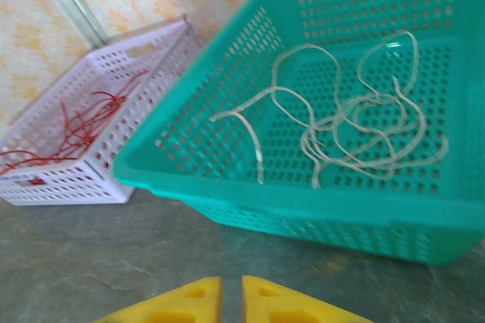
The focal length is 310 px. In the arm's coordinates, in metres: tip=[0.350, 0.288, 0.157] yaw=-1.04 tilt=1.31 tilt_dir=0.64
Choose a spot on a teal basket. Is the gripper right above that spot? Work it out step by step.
Teal basket: pixel (423, 216)
Spot straight below the gripper: below the image
Gap right in the image ≈ 0.067 m
Gap up in the image ≈ 0.030 m
Image right, in the arm's axes = (cos(yaw), sin(yaw)) = (cos(-1.04), sin(-1.04)) = (0.506, -0.862)
Image up, in the arm's axes = (-sin(yaw), cos(yaw)) = (0.862, 0.506)
Move = gap right × image right + gap up × image up = 0.067 × (0.506, -0.862) + 0.030 × (0.862, 0.506) = (0.060, -0.043) m
New position = tip + move = (0.350, 0.288) + (0.060, -0.043) = (0.410, 0.245) m
Length of the move = √(0.060² + (-0.043)²) = 0.074 m
Lined up (within 0.02 m)? 0.074 ≥ 0.02, so no
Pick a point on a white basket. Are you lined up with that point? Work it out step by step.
White basket: pixel (165, 51)
Spot straight below the gripper: below the image
Gap right in the image ≈ -0.116 m
Gap up in the image ≈ 0.401 m
Image right, in the arm's axes = (cos(yaw), sin(yaw)) = (cos(-1.04), sin(-1.04)) = (0.506, -0.862)
Image up, in the arm's axes = (-sin(yaw), cos(yaw)) = (0.862, 0.506)
Move = gap right × image right + gap up × image up = -0.116 × (0.506, -0.862) + 0.401 × (0.862, 0.506) = (0.287, 0.303) m
New position = tip + move = (0.350, 0.288) + (0.287, 0.303) = (0.637, 0.591) m
Length of the move = √(0.287² + 0.303²) = 0.417 m
Lined up (within 0.02 m)? 0.417 ≥ 0.02, so no
